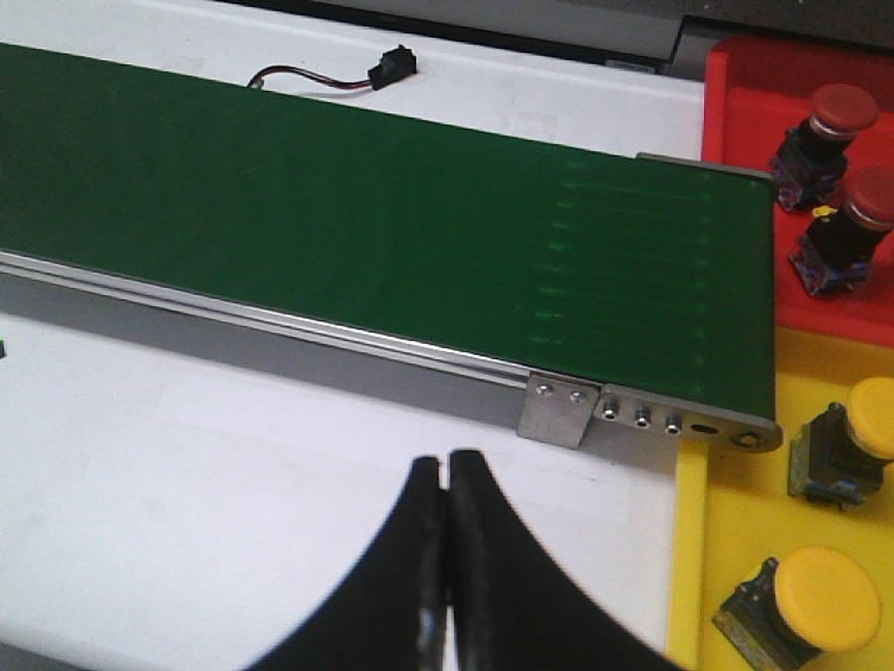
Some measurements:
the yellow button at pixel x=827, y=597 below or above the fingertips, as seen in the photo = below
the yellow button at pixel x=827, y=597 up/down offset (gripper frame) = down: 11.6 cm
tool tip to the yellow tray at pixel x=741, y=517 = 28.3 cm
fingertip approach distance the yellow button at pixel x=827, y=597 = 10.8 cm
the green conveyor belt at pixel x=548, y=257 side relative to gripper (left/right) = right
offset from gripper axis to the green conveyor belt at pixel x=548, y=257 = right: 4.9 cm; down: 2.3 cm
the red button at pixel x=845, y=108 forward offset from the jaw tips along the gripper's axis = 32.4 cm
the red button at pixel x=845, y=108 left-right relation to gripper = right
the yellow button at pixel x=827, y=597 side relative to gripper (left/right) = right
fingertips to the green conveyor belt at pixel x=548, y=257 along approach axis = 24.4 cm
